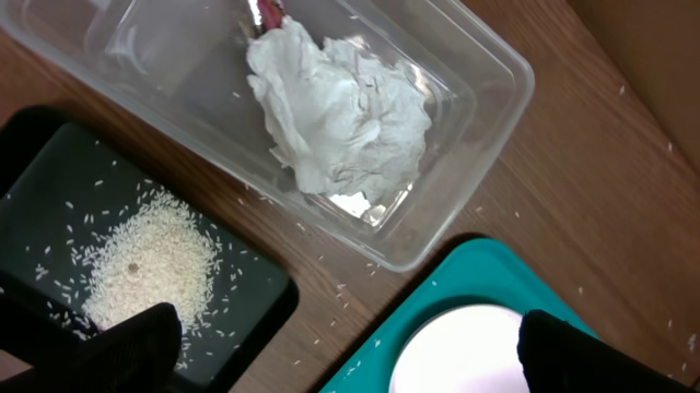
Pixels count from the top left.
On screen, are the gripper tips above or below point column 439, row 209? below
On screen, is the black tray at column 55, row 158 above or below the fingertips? above
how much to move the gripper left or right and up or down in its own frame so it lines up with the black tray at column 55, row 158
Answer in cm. 25.9 cm left; 3.3 cm down
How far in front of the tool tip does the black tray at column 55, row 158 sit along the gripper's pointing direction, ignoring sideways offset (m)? approximately 0.220 m
